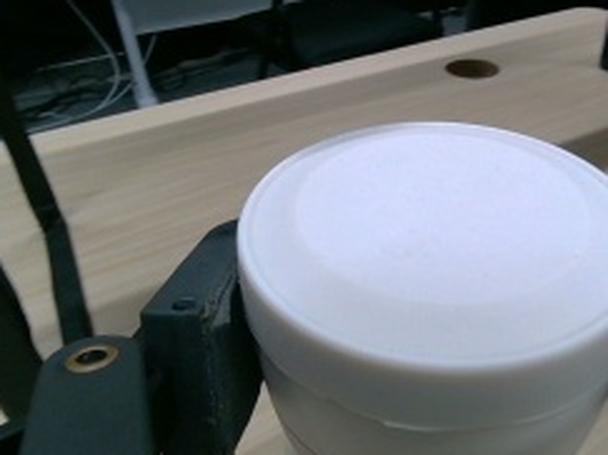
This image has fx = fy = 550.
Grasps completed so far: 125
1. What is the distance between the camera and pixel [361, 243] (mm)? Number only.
62
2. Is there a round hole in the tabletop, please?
Yes, there is a round hole near the far edge of the tabletop.
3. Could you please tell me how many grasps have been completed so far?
So far, 125 grasps have been completed.
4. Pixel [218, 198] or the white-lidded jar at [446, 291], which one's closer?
white-lidded jar at [446, 291]
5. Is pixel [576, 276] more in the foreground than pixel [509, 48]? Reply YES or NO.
YES
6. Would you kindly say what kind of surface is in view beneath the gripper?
A light wooden tabletop
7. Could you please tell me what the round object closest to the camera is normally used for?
Holding or storing things
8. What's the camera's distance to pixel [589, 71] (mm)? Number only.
455
